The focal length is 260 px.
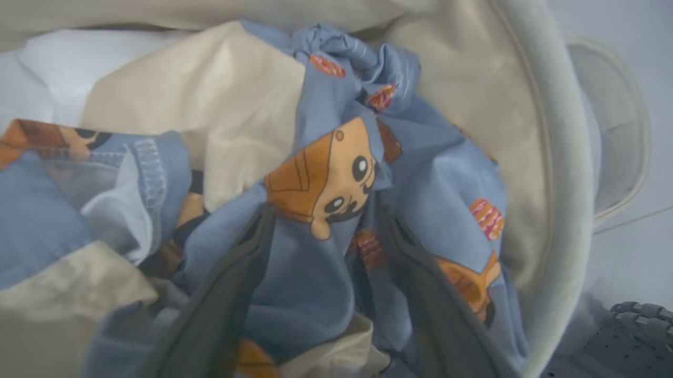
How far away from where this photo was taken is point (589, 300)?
38.2 centimetres

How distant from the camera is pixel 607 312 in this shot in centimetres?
38.7

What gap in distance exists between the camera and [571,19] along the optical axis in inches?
13.61

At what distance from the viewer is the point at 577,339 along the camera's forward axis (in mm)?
377
